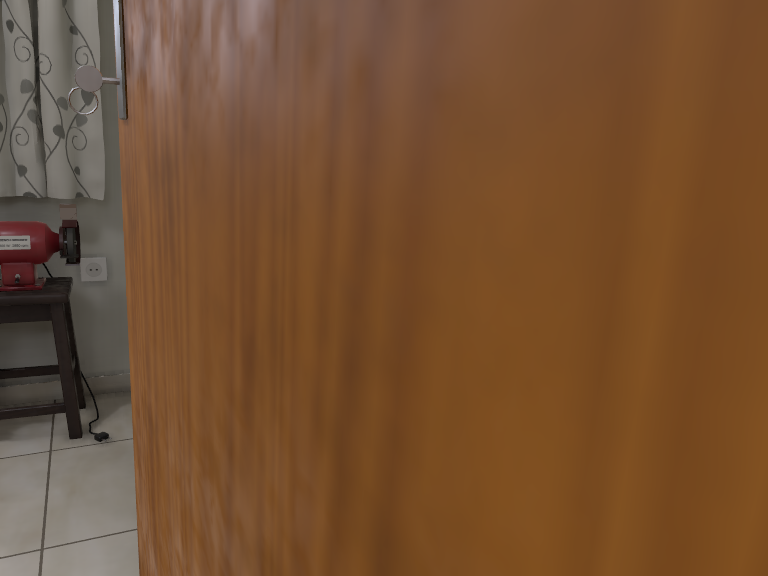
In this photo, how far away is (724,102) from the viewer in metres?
0.08

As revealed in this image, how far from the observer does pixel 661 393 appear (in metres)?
0.10

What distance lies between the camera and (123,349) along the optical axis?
2234 mm

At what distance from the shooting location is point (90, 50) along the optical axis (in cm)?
189.0

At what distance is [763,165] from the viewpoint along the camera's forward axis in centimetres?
7.9

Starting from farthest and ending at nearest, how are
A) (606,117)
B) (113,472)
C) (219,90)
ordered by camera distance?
1. (113,472)
2. (219,90)
3. (606,117)

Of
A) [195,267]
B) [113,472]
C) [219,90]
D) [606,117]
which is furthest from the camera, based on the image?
[113,472]

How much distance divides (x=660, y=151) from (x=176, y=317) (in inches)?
15.49

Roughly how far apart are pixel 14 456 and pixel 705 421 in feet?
6.91

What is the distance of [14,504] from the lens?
1575 mm

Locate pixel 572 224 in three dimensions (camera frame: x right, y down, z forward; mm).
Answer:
(34, -11, 108)

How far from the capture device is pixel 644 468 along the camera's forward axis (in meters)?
0.10

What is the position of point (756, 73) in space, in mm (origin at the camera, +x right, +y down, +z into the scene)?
(49, -28, 79)

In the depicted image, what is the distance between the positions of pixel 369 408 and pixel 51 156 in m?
2.04

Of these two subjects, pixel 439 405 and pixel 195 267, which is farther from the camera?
pixel 195 267

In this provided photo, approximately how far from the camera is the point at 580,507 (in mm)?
111

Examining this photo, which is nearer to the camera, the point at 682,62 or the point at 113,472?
the point at 682,62

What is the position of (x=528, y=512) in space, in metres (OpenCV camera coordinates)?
(0.029, 0.046, 0.124)

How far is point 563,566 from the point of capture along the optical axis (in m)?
0.12

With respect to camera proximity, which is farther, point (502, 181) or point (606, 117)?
point (502, 181)

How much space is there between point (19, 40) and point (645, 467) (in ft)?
7.16

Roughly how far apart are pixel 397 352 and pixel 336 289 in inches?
1.58

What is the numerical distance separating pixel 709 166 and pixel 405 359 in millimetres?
93
